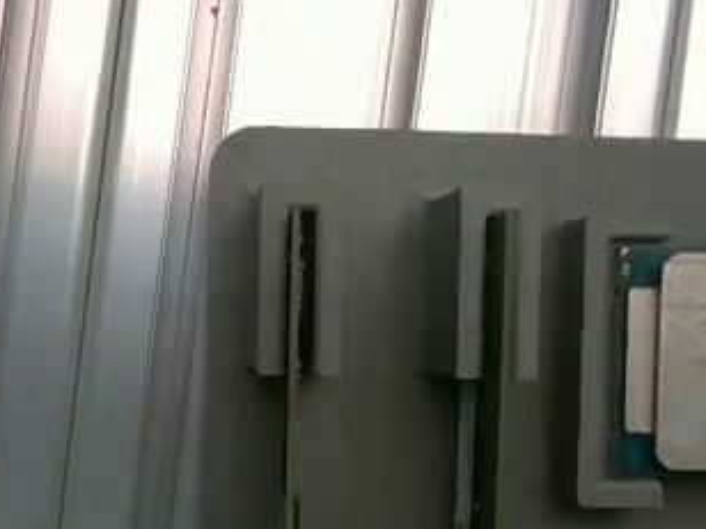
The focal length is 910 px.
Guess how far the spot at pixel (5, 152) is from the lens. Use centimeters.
18.5 cm

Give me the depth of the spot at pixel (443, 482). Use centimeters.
18.8 cm

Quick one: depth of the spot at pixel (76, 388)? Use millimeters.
183 mm

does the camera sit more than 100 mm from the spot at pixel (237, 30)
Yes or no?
Yes

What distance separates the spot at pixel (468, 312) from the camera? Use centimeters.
17.1 cm

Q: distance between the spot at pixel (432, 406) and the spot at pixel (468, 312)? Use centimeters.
2.7 cm

